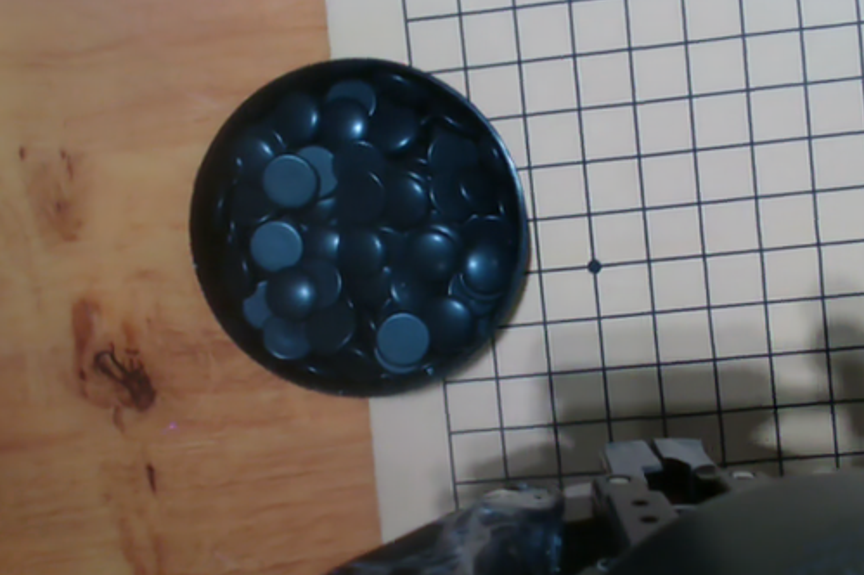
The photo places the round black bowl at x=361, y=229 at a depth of 31cm.
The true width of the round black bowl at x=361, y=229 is 13cm.
